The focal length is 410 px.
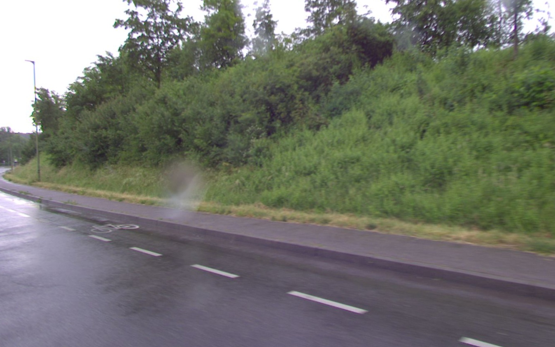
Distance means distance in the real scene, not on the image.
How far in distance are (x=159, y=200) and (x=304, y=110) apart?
6468 millimetres

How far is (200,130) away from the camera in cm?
1613

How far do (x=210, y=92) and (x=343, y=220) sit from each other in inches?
539

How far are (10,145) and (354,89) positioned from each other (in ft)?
193

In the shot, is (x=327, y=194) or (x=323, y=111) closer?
(x=327, y=194)

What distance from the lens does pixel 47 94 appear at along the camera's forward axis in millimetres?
53273

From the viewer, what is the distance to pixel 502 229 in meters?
7.15

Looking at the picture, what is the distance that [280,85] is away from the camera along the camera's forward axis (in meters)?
15.5

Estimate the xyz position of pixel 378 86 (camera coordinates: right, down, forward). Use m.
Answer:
(3.82, -3.19, 15.19)

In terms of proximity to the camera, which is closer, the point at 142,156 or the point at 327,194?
the point at 327,194

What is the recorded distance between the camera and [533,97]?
10.2m

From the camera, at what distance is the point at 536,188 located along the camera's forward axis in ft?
24.0

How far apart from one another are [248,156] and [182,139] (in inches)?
193

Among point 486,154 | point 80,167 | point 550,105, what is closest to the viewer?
point 486,154

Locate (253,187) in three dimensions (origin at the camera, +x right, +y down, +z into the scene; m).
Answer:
(-0.70, 0.42, 12.58)

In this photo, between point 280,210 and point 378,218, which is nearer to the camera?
point 378,218

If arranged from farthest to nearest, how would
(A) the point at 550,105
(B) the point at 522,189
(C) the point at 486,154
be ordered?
(A) the point at 550,105
(C) the point at 486,154
(B) the point at 522,189

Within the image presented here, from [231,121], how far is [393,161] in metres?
7.55

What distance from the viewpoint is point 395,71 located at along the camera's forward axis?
1583 centimetres

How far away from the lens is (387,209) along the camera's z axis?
8880 millimetres

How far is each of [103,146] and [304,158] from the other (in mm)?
15389

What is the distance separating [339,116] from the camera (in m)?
15.1

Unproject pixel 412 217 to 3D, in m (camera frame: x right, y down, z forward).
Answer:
(2.79, 0.89, 8.39)
